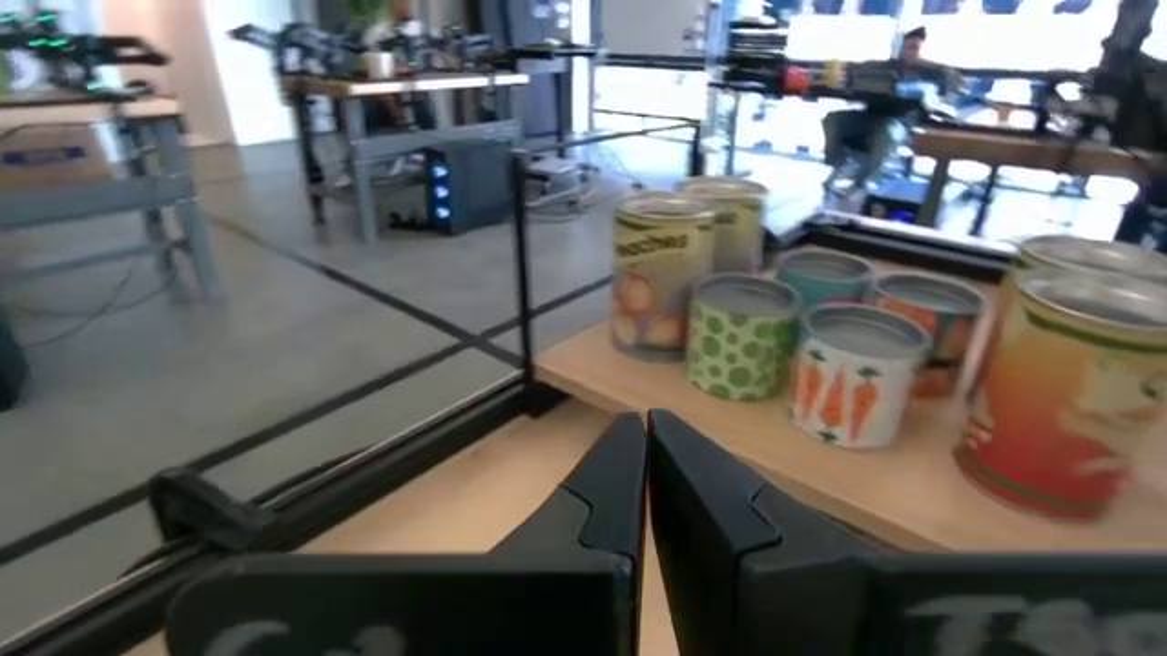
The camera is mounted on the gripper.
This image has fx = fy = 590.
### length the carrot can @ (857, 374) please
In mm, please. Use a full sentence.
The object referred to as the carrot can @ (857, 374) is roughly 81 mm long.

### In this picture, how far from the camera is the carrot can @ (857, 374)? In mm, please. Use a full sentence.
The depth of the carrot can @ (857, 374) is 296 mm.

